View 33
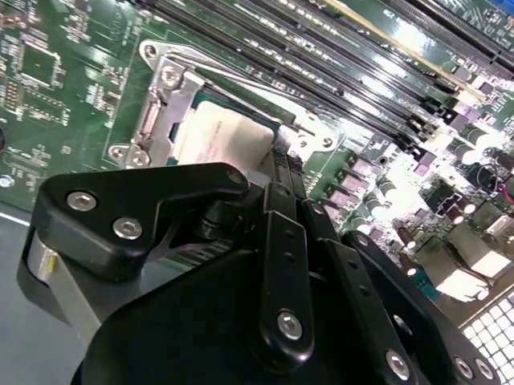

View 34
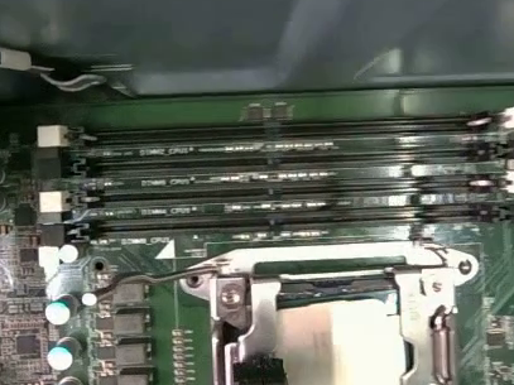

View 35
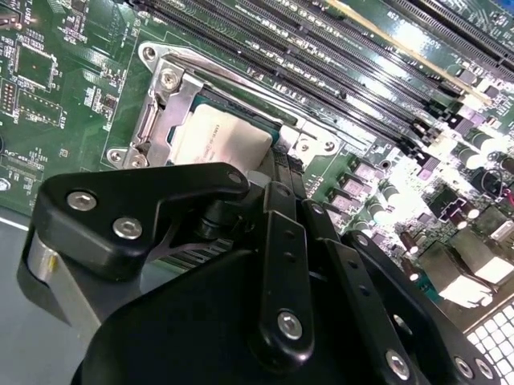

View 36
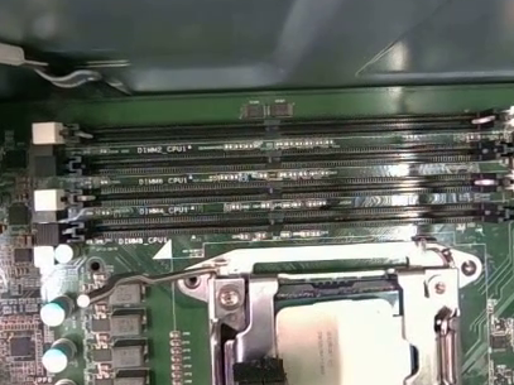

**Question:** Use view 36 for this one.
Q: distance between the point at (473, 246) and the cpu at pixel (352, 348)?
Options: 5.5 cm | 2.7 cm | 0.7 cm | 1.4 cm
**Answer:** 5.5 cm

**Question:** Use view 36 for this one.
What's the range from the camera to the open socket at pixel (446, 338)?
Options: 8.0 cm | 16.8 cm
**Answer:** 16.8 cm

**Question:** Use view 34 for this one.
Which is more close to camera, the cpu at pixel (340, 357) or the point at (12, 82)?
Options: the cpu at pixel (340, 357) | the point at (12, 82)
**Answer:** the point at (12, 82)

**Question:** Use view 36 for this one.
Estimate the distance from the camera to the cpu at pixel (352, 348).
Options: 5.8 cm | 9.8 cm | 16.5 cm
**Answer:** 16.5 cm

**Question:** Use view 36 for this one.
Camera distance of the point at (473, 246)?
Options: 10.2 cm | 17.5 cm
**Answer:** 17.5 cm

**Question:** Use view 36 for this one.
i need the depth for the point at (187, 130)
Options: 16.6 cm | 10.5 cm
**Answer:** 16.6 cm

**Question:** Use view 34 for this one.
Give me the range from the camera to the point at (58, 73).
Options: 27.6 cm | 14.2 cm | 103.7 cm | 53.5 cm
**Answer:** 14.2 cm

